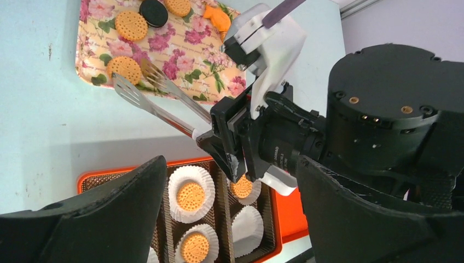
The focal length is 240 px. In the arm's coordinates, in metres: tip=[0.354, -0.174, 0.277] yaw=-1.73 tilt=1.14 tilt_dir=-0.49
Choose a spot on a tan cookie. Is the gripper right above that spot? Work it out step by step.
Tan cookie: at (195, 245)
Spot straight below the gripper: (134, 165)
Gap right in the picture ≈ 0.102 m
Gap up in the picture ≈ -0.131 m
Picture right, in the arm's axes = (cos(yaw), sin(yaw)) = (cos(-1.73), sin(-1.73)) = (-0.159, -0.987)
Picture up, in the arm's axes = (-sin(yaw), cos(yaw)) = (0.987, -0.159)
Move = gap right × picture right + gap up × picture up = 0.102 × (-0.159, -0.987) + (-0.131) × (0.987, -0.159) = (-0.146, -0.080) m
Goal = tip + move = (0.354, -0.174) + (-0.146, -0.080) = (0.208, -0.254) m
Distance to move = √((-0.146)² + (-0.080)²) = 0.166 m
Lined up (within 0.02 m)? 0.166 ≥ 0.02, so no
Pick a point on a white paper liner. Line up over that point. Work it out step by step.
White paper liner: at (203, 228)
Spot straight below the gripper: (134, 165)
Gap right in the picture ≈ 0.119 m
Gap up in the picture ≈ -0.109 m
Picture right, in the arm's axes = (cos(yaw), sin(yaw)) = (cos(-1.73), sin(-1.73)) = (-0.159, -0.987)
Picture up, in the arm's axes = (-sin(yaw), cos(yaw)) = (0.987, -0.159)
Move = gap right × picture right + gap up × picture up = 0.119 × (-0.159, -0.987) + (-0.109) × (0.987, -0.159) = (-0.127, -0.100) m
Goal = tip + move = (0.354, -0.174) + (-0.127, -0.100) = (0.227, -0.274) m
Distance to move = √((-0.127)² + (-0.100)²) = 0.162 m
Lined up before moving (within 0.02 m)? 0.162 ≥ 0.02, so no
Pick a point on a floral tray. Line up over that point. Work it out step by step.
Floral tray: at (179, 46)
Spot straight below the gripper: (134, 165)
Gap right in the picture ≈ 0.064 m
Gap up in the picture ≈ 0.216 m
Picture right, in the arm's axes = (cos(yaw), sin(yaw)) = (cos(-1.73), sin(-1.73)) = (-0.159, -0.987)
Picture up, in the arm's axes = (-sin(yaw), cos(yaw)) = (0.987, -0.159)
Move = gap right × picture right + gap up × picture up = 0.064 × (-0.159, -0.987) + 0.216 × (0.987, -0.159) = (0.203, -0.098) m
Goal = tip + move = (0.354, -0.174) + (0.203, -0.098) = (0.557, -0.272) m
Distance to move = √(0.203² + (-0.098)²) = 0.225 m
Lined up before moving (within 0.02 m)? 0.225 ≥ 0.02, so no
